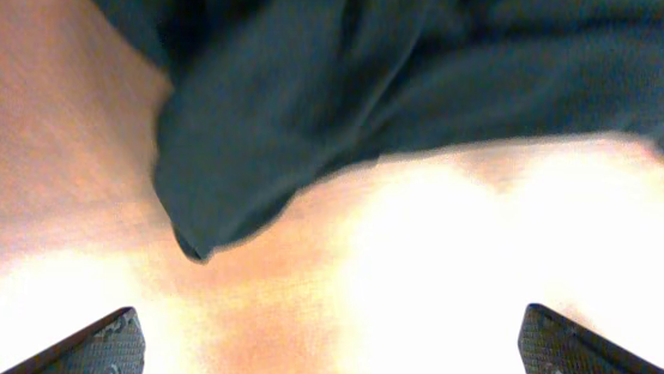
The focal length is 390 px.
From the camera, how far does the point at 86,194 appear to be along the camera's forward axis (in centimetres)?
28.5

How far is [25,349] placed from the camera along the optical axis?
12.16 inches

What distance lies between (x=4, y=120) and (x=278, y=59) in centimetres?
19.1

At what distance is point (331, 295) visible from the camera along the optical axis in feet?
1.158

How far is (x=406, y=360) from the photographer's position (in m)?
0.395

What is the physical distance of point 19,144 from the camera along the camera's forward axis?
26.6 cm

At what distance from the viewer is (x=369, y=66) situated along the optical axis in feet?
0.874

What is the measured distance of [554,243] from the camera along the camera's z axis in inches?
15.34

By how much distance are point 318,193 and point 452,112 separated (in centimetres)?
12.6

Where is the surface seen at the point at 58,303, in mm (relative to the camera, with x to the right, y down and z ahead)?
(-215, 92, 303)

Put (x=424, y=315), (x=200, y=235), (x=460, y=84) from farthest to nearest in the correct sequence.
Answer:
(x=424, y=315) → (x=460, y=84) → (x=200, y=235)

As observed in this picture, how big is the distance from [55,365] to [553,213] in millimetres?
408

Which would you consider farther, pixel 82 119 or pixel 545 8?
pixel 545 8

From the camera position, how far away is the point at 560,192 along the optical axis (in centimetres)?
37.2

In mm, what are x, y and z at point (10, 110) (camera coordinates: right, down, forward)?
(-215, -51, 259)

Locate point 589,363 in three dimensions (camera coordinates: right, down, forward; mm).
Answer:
(47, 32, 70)

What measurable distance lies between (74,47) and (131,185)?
3.90 inches

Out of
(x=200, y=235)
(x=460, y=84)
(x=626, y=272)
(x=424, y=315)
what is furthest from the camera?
(x=626, y=272)

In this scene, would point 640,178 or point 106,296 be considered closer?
point 106,296

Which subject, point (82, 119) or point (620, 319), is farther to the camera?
point (620, 319)

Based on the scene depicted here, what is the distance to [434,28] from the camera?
284mm

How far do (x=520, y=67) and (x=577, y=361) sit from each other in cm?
28.1

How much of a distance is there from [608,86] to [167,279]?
1.315 ft
